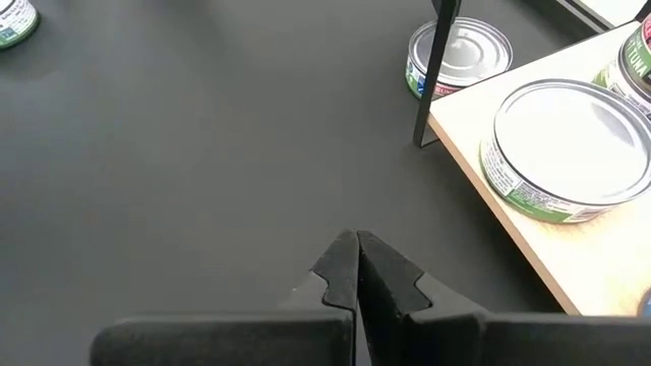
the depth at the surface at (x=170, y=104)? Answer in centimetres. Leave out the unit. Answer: 32.1
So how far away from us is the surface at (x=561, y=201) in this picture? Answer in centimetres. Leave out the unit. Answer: 17.4
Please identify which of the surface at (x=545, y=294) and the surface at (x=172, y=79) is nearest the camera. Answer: surface at (x=545, y=294)
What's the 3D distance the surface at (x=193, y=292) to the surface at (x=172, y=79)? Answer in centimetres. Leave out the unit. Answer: 21.9
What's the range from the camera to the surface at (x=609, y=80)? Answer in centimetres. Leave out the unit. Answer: 21.5
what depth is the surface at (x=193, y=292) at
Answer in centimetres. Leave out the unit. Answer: 23.7
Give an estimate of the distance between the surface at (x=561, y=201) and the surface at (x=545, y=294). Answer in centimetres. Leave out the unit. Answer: 8.4
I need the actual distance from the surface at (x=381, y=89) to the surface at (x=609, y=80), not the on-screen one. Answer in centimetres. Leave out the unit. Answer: 16.8
